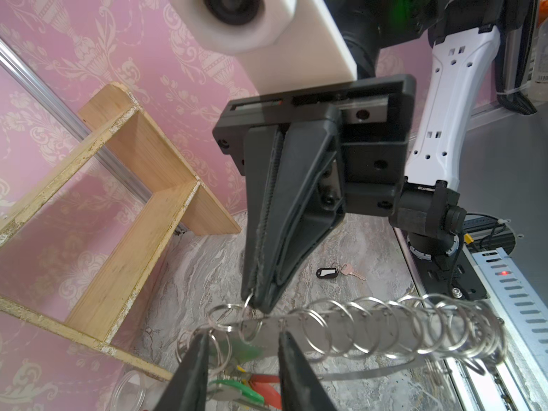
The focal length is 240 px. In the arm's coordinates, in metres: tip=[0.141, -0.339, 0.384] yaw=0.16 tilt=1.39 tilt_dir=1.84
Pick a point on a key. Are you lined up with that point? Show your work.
Key: at (348, 271)
Going straight down, the gripper lands at: (259, 360)
Error right in the picture ≈ 0.040 m
Error up in the picture ≈ 0.256 m
Picture right, in the arm's axes = (cos(yaw), sin(yaw)) = (cos(0.16), sin(0.16)) = (0.987, 0.159)
Picture up, in the arm's axes = (-sin(yaw), cos(yaw)) = (-0.159, 0.987)
Move = error right × picture right + error up × picture up = 0.040 × (0.987, 0.159) + 0.256 × (-0.159, 0.987) = (-0.001, 0.259) m
Goal = tip + move = (0.141, -0.339) + (-0.001, 0.259) = (0.140, -0.080) m
Distance to move = √((-0.001)² + 0.259²) = 0.259 m
Lined up (within 0.02 m)? 0.259 ≥ 0.02, so no
